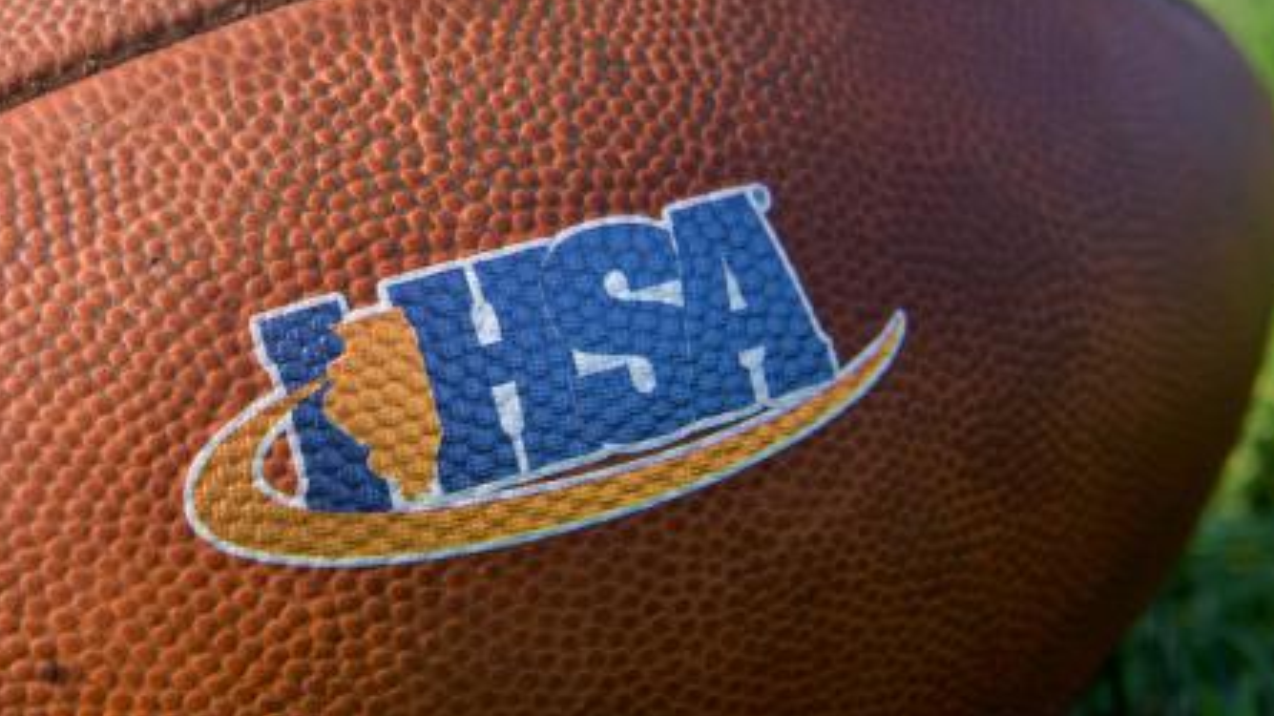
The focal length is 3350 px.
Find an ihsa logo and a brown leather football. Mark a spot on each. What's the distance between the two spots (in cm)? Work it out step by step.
Ihsa logo: at (525, 393), depth ≈ 38.8 cm
Brown leather football: at (261, 402), depth ≈ 38.8 cm
Offset in the image plane ≈ 3.1 cm
Depth offset = 38.8 - 38.8 = 0.0 cm
Distance = sqrt(offset in the image plane^2 + depth offset^2) = sqrt(3.1^2 + 0.0^2) = 3.1 cm
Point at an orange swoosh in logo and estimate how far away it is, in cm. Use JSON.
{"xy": [496, 514], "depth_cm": 38.7}
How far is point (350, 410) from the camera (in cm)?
38.7
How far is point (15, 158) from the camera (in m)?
0.403
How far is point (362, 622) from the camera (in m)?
0.387
